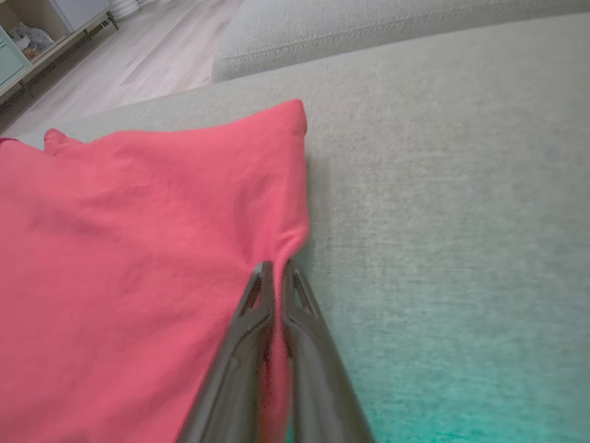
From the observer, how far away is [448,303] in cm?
9.8

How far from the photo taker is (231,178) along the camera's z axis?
0.383ft

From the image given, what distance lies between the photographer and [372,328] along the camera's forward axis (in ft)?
0.320

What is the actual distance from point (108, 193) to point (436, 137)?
147 millimetres

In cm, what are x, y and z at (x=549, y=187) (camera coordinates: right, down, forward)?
(9.4, -1.3, 11.7)

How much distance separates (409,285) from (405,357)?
24 mm

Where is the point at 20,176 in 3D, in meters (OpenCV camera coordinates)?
(-0.139, -0.023, 0.143)

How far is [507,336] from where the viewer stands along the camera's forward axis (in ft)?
0.290

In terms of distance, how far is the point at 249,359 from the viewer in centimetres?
6.5

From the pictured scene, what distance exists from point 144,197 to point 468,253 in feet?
0.402

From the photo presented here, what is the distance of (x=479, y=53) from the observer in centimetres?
19.9

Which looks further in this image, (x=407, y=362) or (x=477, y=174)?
(x=477, y=174)

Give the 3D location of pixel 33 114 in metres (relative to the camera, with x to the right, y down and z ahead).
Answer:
(-1.503, -0.623, 1.649)

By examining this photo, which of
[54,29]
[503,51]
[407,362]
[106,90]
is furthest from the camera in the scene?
[54,29]

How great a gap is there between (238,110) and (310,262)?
0.146 metres

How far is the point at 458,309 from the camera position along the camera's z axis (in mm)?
96

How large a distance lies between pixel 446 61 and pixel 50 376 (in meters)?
0.252

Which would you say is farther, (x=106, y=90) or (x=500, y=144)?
(x=106, y=90)

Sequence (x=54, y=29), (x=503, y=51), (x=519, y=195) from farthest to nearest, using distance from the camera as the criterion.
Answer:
(x=54, y=29), (x=503, y=51), (x=519, y=195)

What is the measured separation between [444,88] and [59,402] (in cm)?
21.9

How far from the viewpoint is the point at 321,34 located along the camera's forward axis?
398 mm

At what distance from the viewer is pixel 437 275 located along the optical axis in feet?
0.342

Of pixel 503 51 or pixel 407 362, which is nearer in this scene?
pixel 407 362
